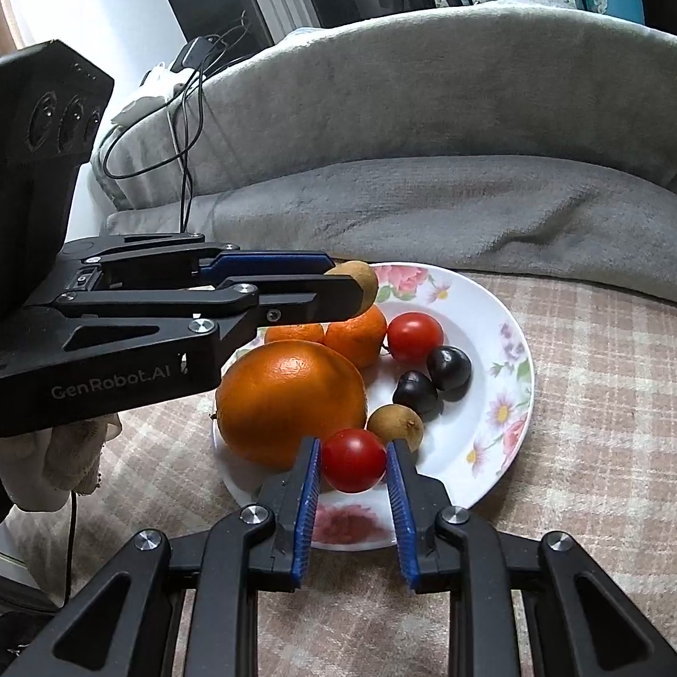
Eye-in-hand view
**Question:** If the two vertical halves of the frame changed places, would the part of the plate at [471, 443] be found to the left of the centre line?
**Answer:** yes

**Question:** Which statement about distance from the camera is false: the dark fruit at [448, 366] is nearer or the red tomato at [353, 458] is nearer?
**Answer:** the dark fruit is nearer

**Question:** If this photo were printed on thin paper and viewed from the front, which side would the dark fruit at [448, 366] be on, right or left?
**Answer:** right

